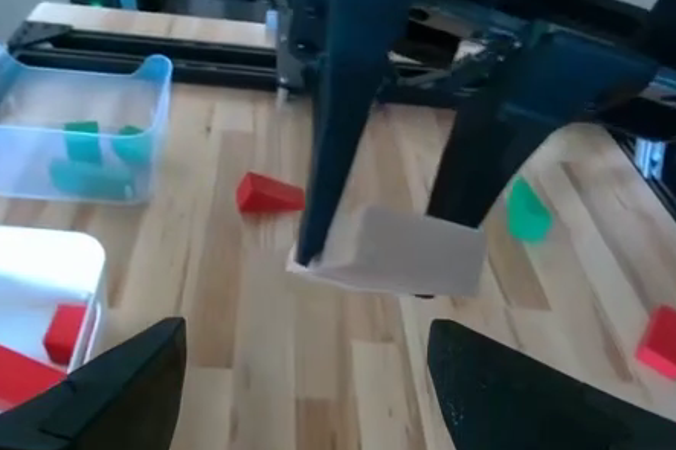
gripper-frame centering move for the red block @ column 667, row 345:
30.1 cm to the right; 14.1 cm down
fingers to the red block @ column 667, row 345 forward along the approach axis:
24.4 cm
